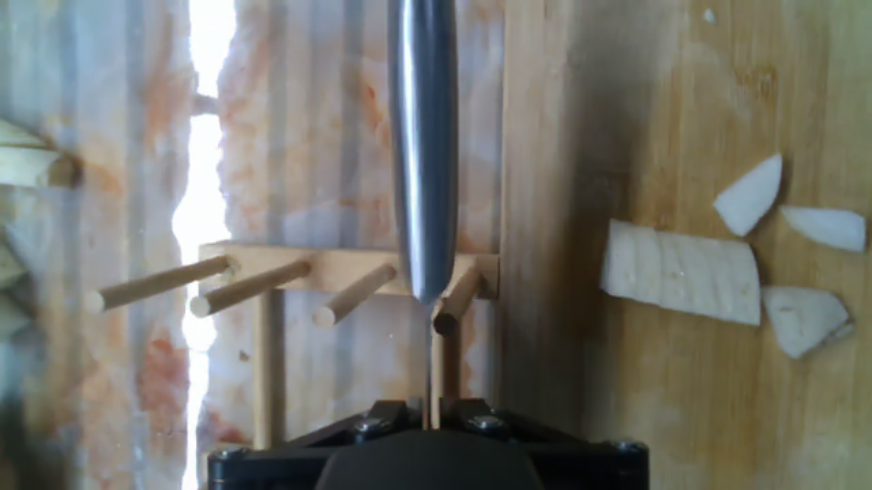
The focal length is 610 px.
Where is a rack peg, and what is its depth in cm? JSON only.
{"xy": [205, 305], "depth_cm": 23.6}
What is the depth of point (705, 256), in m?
0.27
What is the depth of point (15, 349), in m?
0.36
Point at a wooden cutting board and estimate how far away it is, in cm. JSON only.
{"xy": [658, 97], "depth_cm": 27.5}
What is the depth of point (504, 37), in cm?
28.4
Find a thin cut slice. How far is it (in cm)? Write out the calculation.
Position in the image: (807, 312)
Edges: (792, 287), (820, 343)
Size in the image = sqrt((820 - 792)^2 + (343 - 287)^2) = 63 px
True size ≈ 2.7 cm
Depth = focal length * true size / size in the image = 610 * 2.7 / 63 = 26.1 cm
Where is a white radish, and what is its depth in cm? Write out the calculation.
Position in the image: (743, 203)
Edges: (742, 176), (768, 209)
Size in the image = sqrt((768 - 742)^2 + (209 - 176)^2) = 42 px
True size ≈ 1.8 cm
Depth = focal length * true size / size in the image = 610 * 1.8 / 42 = 26.1 cm
